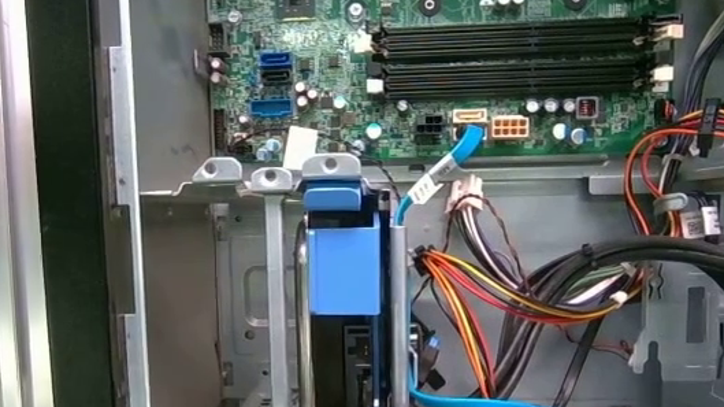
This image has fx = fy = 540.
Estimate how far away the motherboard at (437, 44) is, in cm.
27.9
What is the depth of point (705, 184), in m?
0.25
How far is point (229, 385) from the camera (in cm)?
33.1
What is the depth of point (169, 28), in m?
0.25
